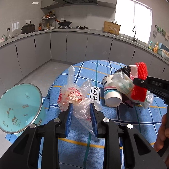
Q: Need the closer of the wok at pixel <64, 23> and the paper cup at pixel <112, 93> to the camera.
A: The paper cup.
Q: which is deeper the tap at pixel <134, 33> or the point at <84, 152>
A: The tap at pixel <134, 33>.
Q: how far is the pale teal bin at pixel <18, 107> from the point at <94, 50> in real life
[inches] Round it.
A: 55 inches.
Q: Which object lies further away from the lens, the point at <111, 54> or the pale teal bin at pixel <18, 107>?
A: The point at <111, 54>.
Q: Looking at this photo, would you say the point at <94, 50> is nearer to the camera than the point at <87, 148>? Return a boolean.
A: False
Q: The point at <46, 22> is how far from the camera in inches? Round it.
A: 59 inches.
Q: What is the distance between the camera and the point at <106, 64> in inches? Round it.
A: 18 inches.
